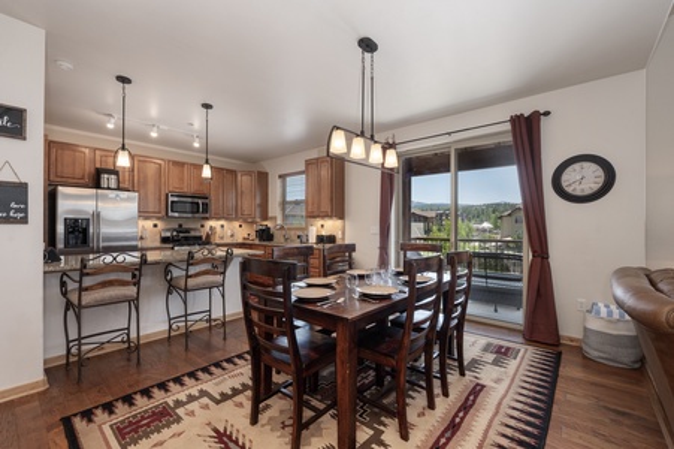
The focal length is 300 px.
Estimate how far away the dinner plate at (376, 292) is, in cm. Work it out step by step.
Endpoints: (358, 291), (398, 291)
Real span ≈ 26.5 cm
Span in the image = 398 - 358 = 40 px
Distance from the camera = focal length * real span / span in the image = 300 * 26.5 / 40 = 198.8 cm
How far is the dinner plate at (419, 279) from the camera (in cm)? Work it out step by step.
Endpoints: (400, 279), (435, 278)
Real span ≈ 28.7 cm
Span in the image = sqrt((435 - 400)^2 + (279 - 278)^2) = 35 px
Distance from the camera = focal length * real span / span in the image = 300 * 28.7 / 35 = 246.0 cm
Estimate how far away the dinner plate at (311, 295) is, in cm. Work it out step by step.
Endpoints: (293, 294), (333, 294)
Real span ≈ 25.9 cm
Span in the image = 333 - 293 = 40 px
Distance from the camera = focal length * real span / span in the image = 300 * 25.9 / 40 = 194.2 cm
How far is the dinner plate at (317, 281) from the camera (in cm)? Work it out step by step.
Endpoints: (303, 281), (335, 280)
Real span ≈ 25.4 cm
Span in the image = sqrt((335 - 303)^2 + (281 - 280)^2) = 32 px
Distance from the camera = focal length * real span / span in the image = 300 * 25.4 / 32 = 238.1 cm
